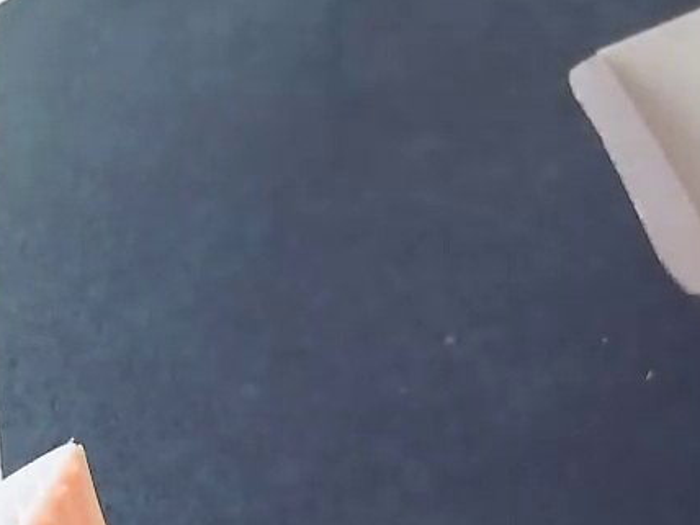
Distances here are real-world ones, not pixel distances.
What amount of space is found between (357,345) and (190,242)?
0.471ft

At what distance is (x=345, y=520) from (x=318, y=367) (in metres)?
0.09

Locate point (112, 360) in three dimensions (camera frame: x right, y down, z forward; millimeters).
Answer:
(-146, 58, 529)

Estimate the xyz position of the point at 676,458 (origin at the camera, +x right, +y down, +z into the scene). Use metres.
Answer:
(0.151, 0.090, 0.390)

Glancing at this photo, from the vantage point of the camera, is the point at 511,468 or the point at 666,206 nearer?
the point at 666,206

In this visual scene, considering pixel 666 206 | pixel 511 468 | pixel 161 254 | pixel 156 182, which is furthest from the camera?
pixel 156 182

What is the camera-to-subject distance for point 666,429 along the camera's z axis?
40.0cm

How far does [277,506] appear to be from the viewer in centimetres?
44.3

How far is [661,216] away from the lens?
28.4cm

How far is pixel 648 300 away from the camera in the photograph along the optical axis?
1.441ft

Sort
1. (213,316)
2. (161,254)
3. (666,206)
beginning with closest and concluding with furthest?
(666,206) → (213,316) → (161,254)

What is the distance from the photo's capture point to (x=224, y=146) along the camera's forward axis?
0.60 m

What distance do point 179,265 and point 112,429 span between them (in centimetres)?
11.2

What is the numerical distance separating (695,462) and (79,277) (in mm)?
400

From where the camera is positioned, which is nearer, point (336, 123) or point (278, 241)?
point (278, 241)

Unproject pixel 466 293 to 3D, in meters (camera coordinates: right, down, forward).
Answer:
(0.062, 0.016, 0.476)

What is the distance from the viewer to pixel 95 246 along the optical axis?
58.7 cm

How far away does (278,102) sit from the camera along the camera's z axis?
0.61 m

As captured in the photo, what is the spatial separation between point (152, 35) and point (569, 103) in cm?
35.9

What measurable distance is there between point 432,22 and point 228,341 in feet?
0.86

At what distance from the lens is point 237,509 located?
1.471 feet

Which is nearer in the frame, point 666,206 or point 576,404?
point 666,206

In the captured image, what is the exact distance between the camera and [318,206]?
0.54 m
